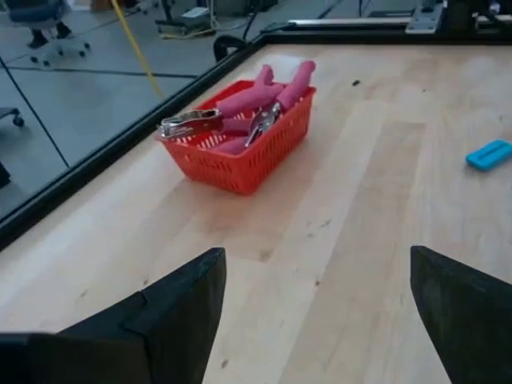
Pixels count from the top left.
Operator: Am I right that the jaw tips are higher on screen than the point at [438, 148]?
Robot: No.
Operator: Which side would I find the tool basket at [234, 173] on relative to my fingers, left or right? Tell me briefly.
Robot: It's left for the tool basket at [234, 173].
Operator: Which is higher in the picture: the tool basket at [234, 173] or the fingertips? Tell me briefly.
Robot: In the picture, the tool basket at [234, 173] appears higher than the fingertips.
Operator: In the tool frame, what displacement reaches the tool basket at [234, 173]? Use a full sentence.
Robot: The gripper should go 5.5 centimeters to the left, 3.4 centimeters down and 21.7 centimeters forward.
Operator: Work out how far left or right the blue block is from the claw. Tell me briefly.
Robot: 18.3 centimeters to the right, roughly.
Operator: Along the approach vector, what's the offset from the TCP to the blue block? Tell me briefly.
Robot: Still 22.7 centimeters.
